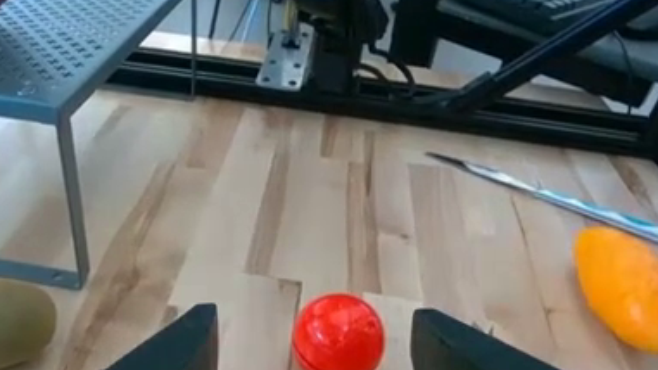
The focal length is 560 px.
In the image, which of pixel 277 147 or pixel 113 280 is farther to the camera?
pixel 277 147

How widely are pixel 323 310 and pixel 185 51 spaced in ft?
1.56

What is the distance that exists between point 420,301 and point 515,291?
0.08 m

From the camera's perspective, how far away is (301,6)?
58.7 centimetres

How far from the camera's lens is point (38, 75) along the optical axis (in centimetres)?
31.4

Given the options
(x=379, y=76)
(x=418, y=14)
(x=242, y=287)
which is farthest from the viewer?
(x=418, y=14)

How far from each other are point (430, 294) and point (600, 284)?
4.54 inches

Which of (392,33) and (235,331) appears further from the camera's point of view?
(392,33)

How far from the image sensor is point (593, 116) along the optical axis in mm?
683

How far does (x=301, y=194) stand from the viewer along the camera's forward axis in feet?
1.62

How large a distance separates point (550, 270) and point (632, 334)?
0.09 meters

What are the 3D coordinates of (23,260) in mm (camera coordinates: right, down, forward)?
(-217, 53, 371)

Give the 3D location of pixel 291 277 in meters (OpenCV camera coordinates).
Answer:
(-0.028, 0.067, 0.403)

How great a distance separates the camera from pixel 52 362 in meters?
0.31

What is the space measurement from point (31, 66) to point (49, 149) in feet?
0.63

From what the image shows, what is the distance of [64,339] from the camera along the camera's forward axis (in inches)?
12.66

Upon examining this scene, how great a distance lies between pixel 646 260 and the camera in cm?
40.8

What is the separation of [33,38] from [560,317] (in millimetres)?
412

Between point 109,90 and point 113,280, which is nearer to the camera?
point 113,280

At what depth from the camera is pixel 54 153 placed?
491 mm

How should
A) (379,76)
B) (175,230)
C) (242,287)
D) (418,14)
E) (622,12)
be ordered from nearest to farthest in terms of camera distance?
(242,287), (175,230), (622,12), (379,76), (418,14)

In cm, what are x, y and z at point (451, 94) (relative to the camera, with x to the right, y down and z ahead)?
(13.1, -9.7, 63.8)

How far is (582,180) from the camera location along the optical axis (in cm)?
59.1
